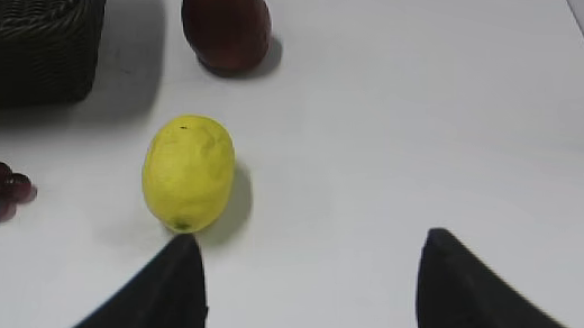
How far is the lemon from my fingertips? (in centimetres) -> 20.0 cm
